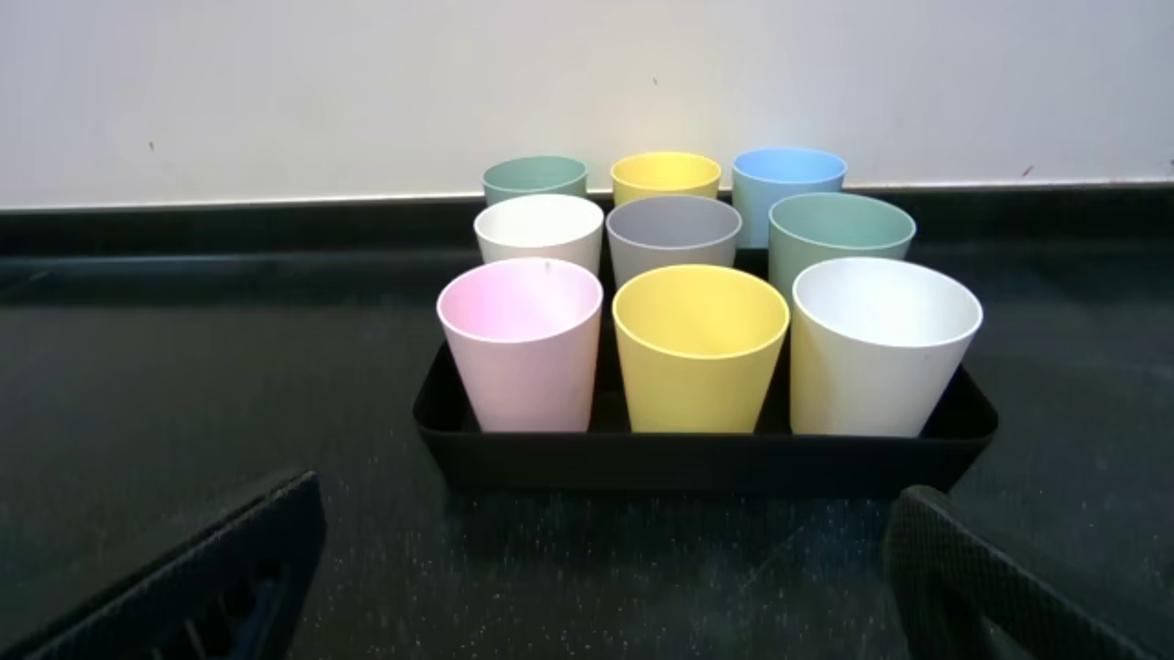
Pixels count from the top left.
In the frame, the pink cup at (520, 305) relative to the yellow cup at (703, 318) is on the left.
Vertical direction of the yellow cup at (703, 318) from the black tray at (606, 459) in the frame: up
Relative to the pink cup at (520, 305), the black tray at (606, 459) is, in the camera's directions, 4.2cm right, 7.2cm down and 3.5cm back.
